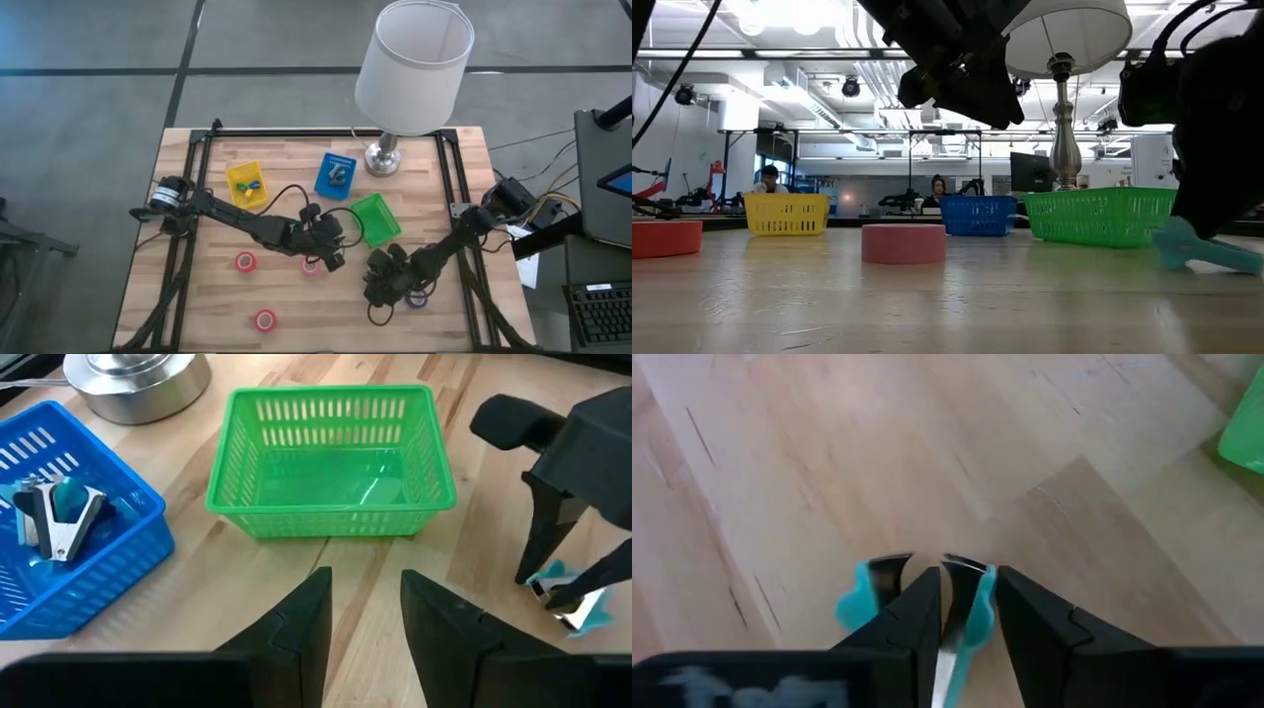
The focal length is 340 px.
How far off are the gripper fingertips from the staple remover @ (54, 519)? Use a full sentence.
The staple remover @ (54, 519) is located 23.8 centimetres from the end effector's fingertips.
